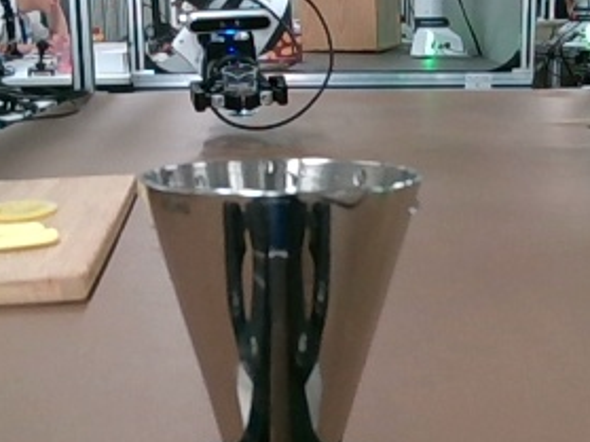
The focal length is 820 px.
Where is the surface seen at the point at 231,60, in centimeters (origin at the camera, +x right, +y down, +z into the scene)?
(-8.5, -21.9, 111.4)

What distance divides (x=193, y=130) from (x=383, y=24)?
2145 millimetres

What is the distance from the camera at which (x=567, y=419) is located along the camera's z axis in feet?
1.217

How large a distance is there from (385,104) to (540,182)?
782 mm

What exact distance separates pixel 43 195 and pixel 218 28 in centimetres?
44.1

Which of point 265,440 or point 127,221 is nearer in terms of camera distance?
point 265,440

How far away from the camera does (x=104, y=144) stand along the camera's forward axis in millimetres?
1177

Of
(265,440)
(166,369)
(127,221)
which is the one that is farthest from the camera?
(127,221)

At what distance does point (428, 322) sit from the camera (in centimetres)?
48.7

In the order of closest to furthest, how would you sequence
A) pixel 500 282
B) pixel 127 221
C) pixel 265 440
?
pixel 265 440, pixel 500 282, pixel 127 221

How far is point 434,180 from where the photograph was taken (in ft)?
2.913

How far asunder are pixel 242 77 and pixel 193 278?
1018 mm

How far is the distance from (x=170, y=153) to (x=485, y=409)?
0.767m

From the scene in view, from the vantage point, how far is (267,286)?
0.390 feet

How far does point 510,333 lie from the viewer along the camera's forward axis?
0.470 m

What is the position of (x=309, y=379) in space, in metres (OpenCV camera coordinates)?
(0.002, 0.024, 0.125)

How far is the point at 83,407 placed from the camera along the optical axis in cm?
39.6

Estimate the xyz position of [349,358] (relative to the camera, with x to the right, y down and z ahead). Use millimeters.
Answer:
(9, 21, 128)

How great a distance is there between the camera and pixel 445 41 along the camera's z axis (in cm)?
297.4

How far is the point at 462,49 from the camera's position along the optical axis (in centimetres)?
298.3

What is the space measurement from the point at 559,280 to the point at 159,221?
477mm

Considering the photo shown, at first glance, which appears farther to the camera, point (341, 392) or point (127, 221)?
point (127, 221)
